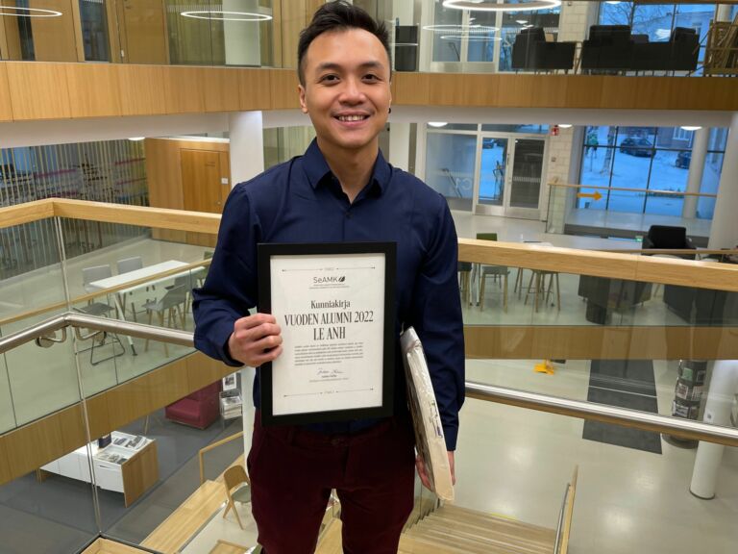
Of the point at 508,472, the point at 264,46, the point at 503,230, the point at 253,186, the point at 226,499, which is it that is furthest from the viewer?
the point at 503,230

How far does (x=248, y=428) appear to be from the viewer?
3.04 metres

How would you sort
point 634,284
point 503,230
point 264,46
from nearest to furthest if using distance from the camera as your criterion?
1. point 634,284
2. point 264,46
3. point 503,230

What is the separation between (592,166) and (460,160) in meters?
3.93

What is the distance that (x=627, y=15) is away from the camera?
10.5 m

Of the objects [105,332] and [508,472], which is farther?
[508,472]

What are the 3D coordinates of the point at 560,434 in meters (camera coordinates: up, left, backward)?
(-0.74, -0.90, -2.84)

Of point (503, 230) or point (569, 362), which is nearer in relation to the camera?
point (569, 362)

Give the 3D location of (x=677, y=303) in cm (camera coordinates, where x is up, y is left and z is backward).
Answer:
(-9, -109, -212)

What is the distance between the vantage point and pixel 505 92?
422 inches

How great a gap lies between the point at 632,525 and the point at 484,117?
9.56m

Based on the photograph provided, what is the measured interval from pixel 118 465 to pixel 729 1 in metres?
8.90

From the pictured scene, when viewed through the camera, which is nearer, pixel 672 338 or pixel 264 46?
pixel 672 338

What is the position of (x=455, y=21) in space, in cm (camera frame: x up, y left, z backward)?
(448, -153, -1061)

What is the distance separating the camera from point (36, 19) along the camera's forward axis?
5766 mm

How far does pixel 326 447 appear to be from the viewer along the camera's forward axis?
1.43 m

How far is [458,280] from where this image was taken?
4.99ft

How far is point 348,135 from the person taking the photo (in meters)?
1.31

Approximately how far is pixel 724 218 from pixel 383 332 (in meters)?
11.7

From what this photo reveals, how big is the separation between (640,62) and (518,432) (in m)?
8.37

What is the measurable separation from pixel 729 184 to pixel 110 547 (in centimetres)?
1164

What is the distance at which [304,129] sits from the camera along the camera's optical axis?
12711mm

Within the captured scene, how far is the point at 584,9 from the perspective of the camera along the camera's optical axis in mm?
10391
